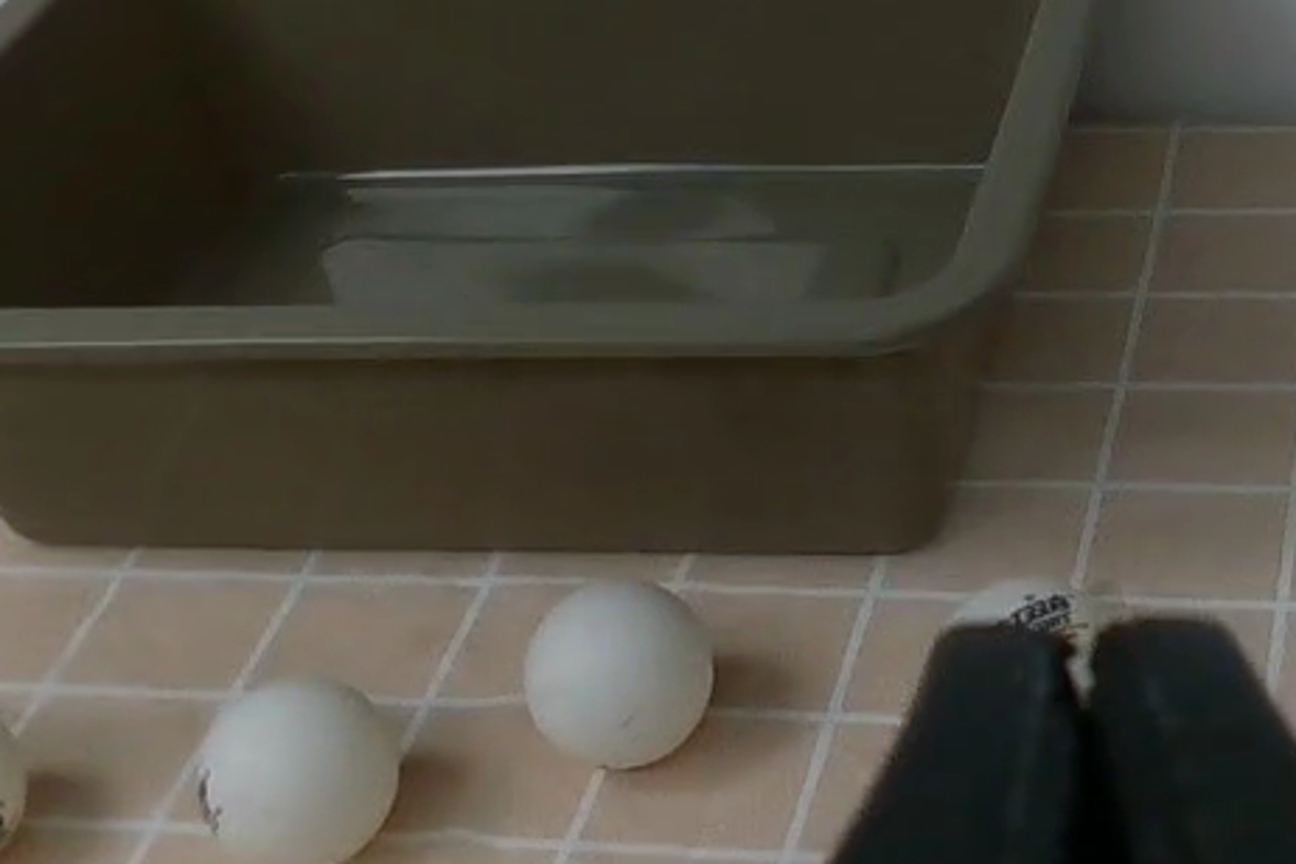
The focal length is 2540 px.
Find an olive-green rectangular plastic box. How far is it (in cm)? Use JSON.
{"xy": [450, 211], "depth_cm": 75.5}
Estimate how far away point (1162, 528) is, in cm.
59.7
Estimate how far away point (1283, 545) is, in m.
0.585
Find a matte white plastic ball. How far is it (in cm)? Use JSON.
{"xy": [612, 669], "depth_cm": 53.4}
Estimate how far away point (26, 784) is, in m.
0.573
